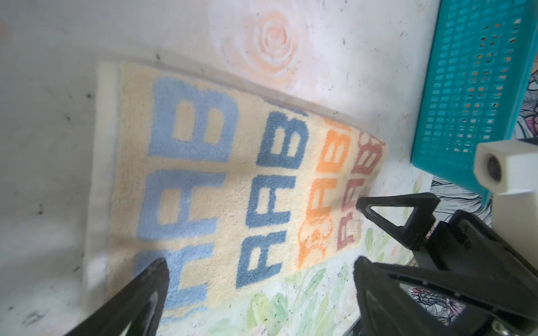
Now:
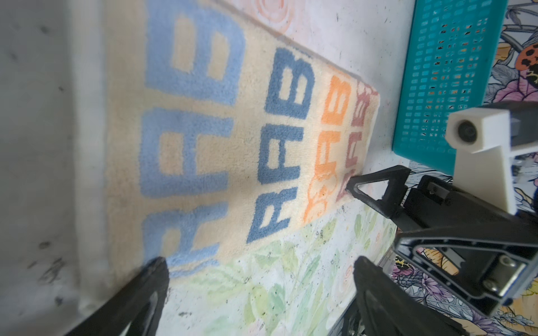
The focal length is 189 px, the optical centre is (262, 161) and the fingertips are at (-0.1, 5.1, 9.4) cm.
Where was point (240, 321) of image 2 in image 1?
[243, 325]
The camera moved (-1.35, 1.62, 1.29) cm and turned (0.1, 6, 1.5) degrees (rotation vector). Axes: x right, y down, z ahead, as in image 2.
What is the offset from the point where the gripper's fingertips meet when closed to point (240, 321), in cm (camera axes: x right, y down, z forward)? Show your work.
Same point in image 1: (243, 325)
Lens distortion: small
Corrected for the turn = (243, 325) rotated by (-0.1, -6, -1.5) degrees = (227, 329)
Disparity in x = 227 - 240 = -13 px
Pixels from centre = 227 - 262 = -35 px
Depth = (focal length · move right - pixels from centre · move ahead) / disparity = (189 · (-1.35) - (-35) · 1.29) / (-13) = (-255.15 - (-45.15)) / (-13) = -210 / (-13) = 16.2 cm
Right of the camera ≈ -1.8 cm
Down from the camera ≈ 12.9 cm
From the fingertips = (right, down, depth) - fingertips = (-1.8, 12.9, 16.2) - (-0.1, 5.1, 9.4) = (-1.7, 7.8, 6.8) cm
Between the fingers? no
